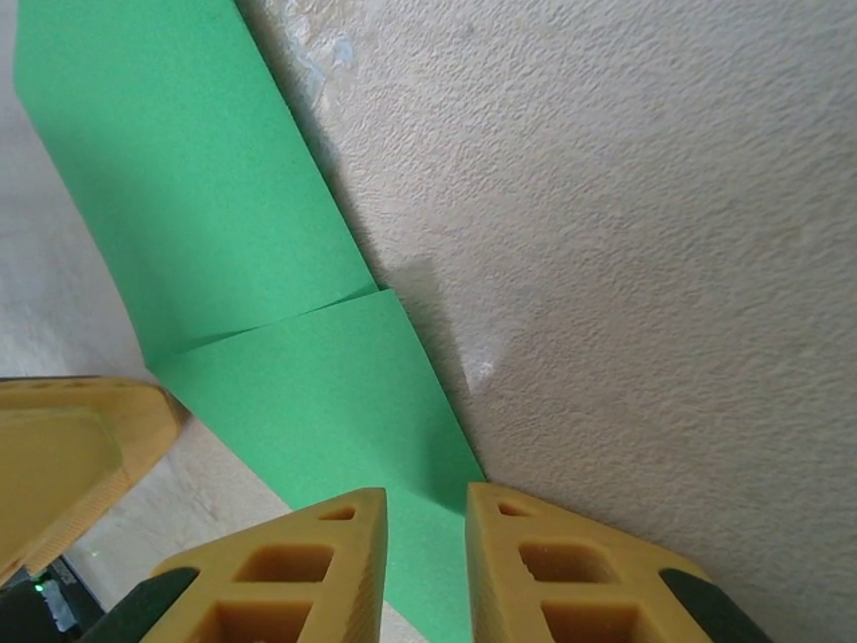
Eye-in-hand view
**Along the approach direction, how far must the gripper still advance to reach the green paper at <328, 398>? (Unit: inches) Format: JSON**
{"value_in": 0.9}

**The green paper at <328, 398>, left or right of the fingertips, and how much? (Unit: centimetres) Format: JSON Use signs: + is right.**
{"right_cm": -2.1}

